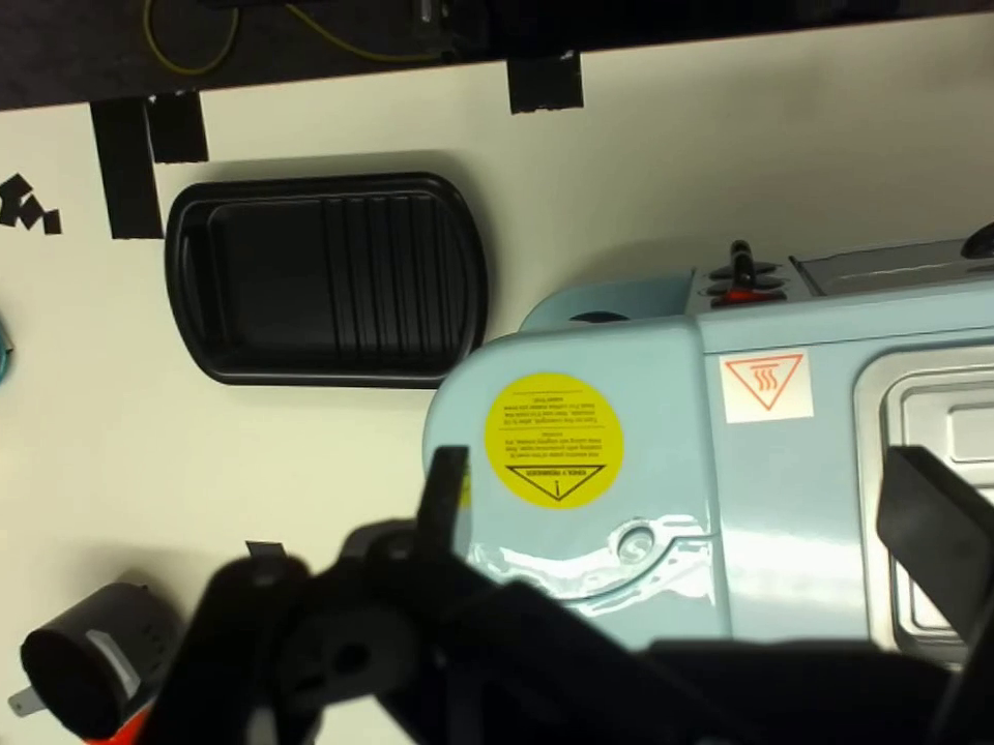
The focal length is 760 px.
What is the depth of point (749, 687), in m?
0.089
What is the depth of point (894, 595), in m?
0.333
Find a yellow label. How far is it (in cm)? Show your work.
Pixel: (550, 425)
Edges: (485, 441), (622, 441)
Size in the image = 622 − 485 = 137 px
True size ≈ 6.5 cm
Distance = focal length × true size ÷ size in the image = 760 × 6.5 ÷ 137 = 36.1 cm
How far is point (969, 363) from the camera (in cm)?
29.8
